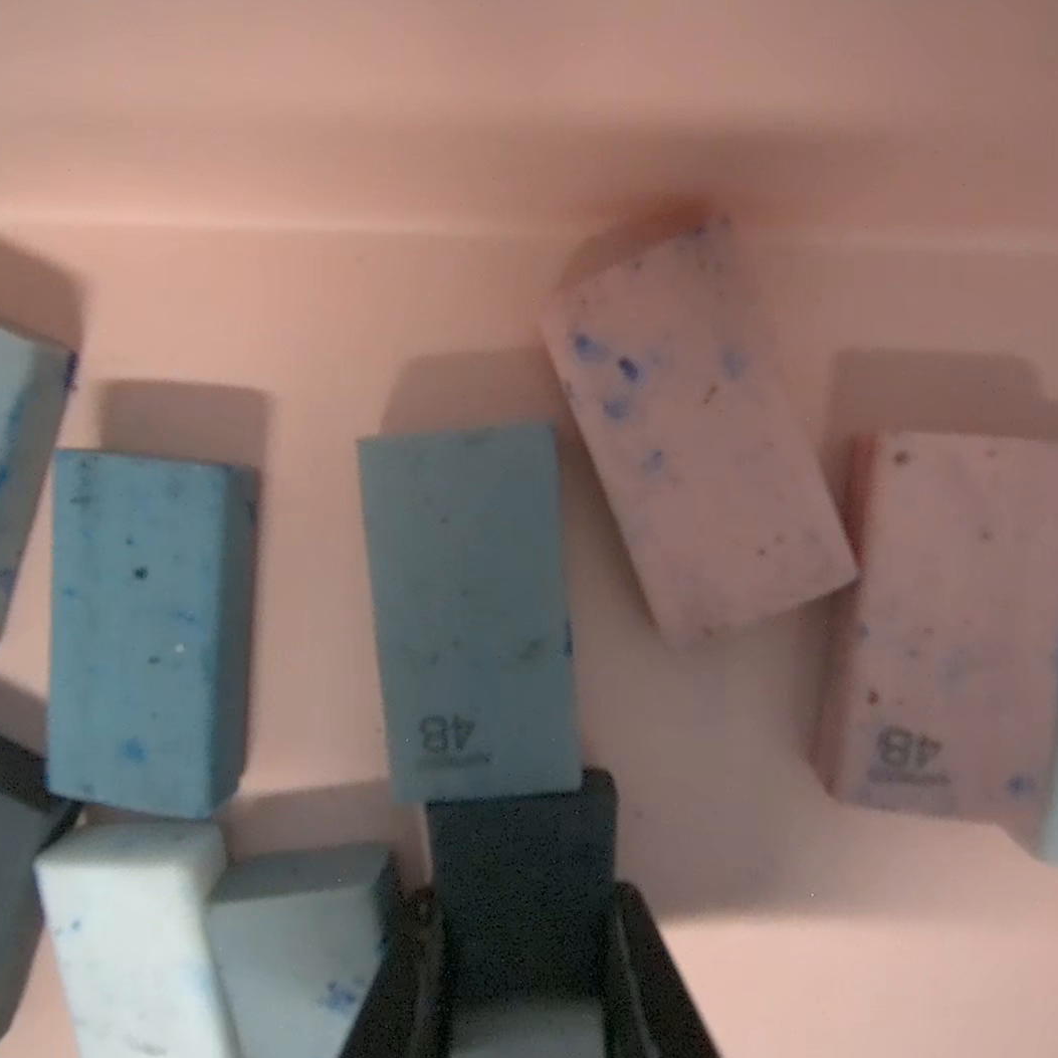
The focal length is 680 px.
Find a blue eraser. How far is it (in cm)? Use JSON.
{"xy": [149, 519], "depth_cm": 8.7}
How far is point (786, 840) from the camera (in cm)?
9.9
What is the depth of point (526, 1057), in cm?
8.4
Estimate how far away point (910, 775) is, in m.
0.09
